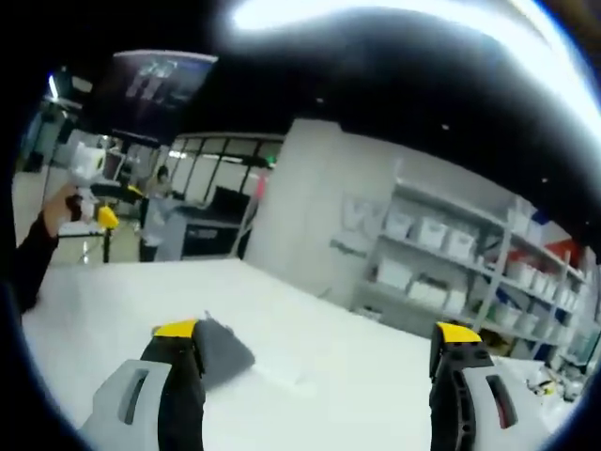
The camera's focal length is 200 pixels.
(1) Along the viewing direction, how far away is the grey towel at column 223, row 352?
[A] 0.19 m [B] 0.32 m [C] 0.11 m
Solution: [B]
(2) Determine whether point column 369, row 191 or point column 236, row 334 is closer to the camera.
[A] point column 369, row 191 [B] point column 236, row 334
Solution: [B]
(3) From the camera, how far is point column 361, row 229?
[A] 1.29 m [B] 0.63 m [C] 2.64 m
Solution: [C]
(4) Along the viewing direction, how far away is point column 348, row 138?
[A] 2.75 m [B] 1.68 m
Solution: [A]
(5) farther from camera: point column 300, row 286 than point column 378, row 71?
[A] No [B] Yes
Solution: [B]
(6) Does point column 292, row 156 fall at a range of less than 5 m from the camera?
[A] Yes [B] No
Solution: [A]
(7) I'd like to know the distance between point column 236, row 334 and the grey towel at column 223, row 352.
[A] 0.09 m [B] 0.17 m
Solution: [B]
